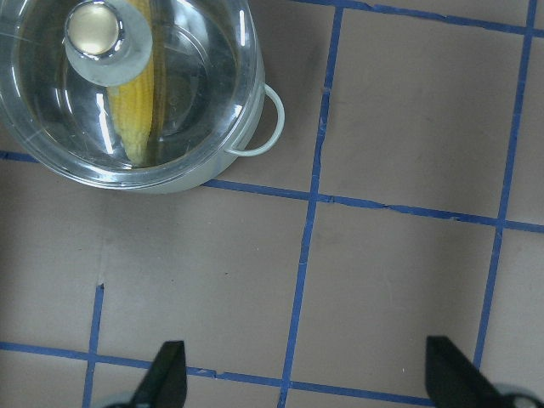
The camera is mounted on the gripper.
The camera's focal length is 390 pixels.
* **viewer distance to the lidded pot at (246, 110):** 35.4 cm.
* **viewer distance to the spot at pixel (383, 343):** 49.4 cm.
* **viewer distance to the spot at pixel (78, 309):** 48.8 cm.
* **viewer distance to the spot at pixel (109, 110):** 39.0 cm.
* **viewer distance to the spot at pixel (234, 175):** 48.4 cm.
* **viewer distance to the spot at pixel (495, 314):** 49.4 cm.
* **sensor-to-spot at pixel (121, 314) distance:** 48.8 cm.
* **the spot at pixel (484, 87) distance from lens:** 48.2 cm.
